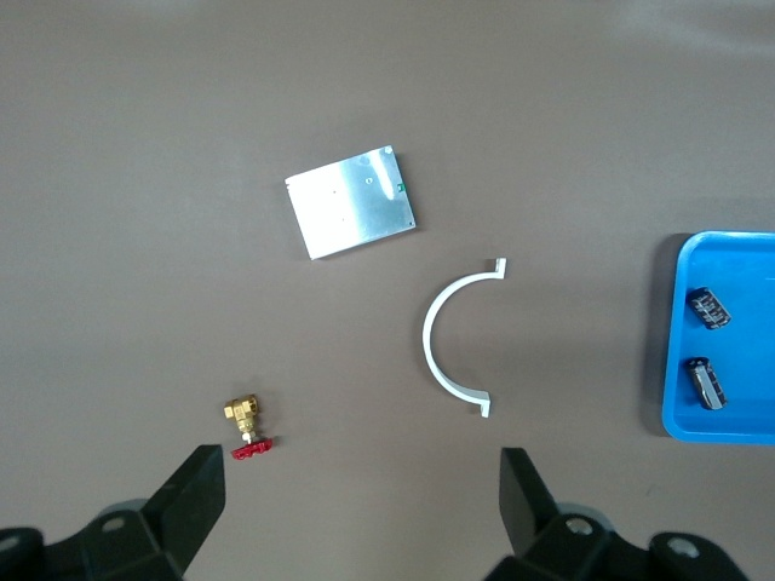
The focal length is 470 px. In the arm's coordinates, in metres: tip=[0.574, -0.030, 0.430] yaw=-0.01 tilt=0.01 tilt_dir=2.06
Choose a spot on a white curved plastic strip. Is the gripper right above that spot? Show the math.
White curved plastic strip: pixel (466, 393)
Spot straight below the gripper: (386, 318)
Gap right in the image: about 0.099 m
Gap up in the image: about -0.095 m
Image right, in the arm's axes = (cos(yaw), sin(yaw)) = (cos(-0.01), sin(-0.01)) = (1.000, -0.010)
Image up, in the arm's axes = (-sin(yaw), cos(yaw)) = (0.010, 1.000)
Move = gap right * image right + gap up * image up = 0.099 * (1.000, -0.010) + (-0.095) * (0.010, 1.000) = (0.098, -0.096) m
Target = tip + move = (0.574, -0.030) + (0.098, -0.096) = (0.672, -0.126) m
Length of the move = sqrt(0.098^2 + (-0.096)^2) = 0.137 m
Lined up (within 0.02 m)? 0.137 >= 0.02, so no
